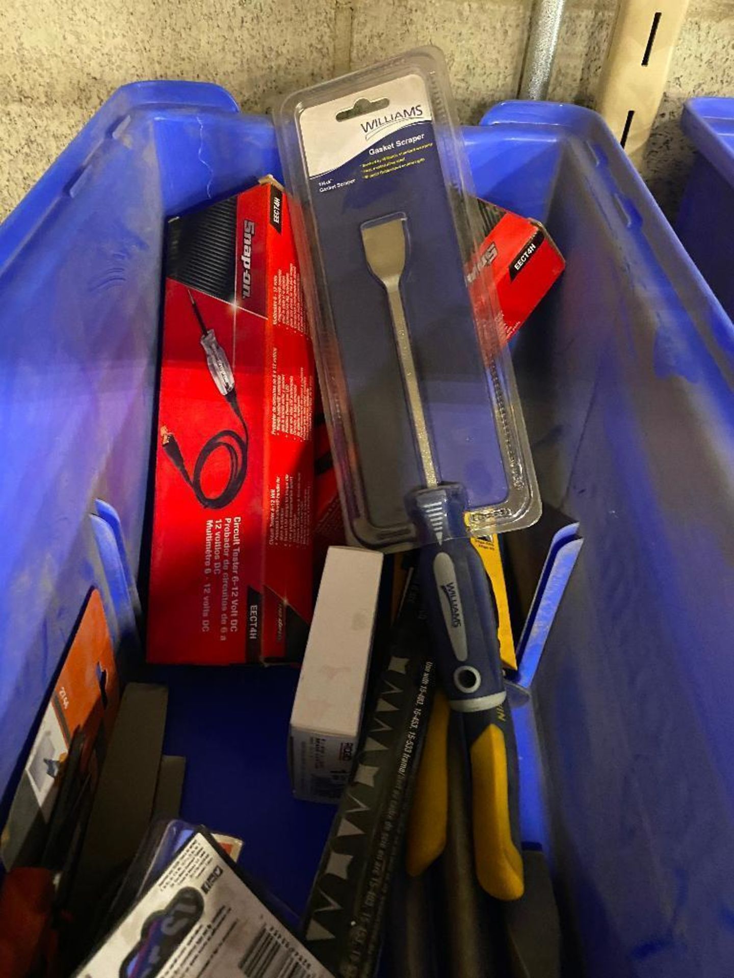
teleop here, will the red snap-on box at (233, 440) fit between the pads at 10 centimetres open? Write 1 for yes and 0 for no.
1

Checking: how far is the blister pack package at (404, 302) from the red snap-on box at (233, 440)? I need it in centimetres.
About 11.7 centimetres

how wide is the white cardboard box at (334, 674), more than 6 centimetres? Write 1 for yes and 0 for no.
0

